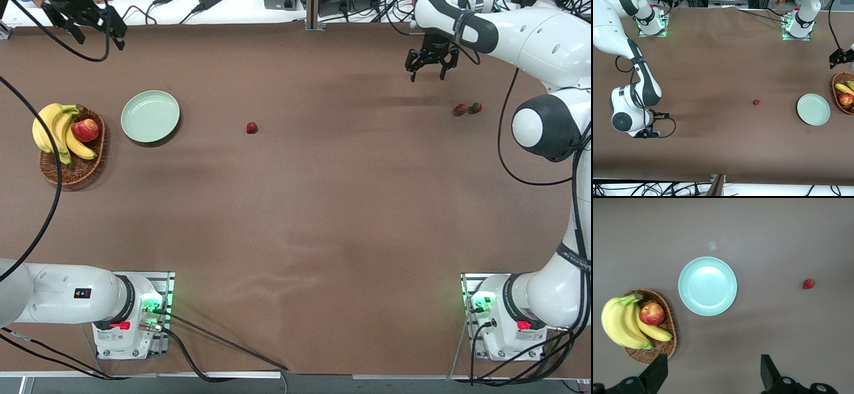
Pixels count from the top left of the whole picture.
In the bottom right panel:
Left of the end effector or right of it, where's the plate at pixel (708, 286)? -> left
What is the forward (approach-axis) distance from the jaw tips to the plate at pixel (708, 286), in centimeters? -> 39.0
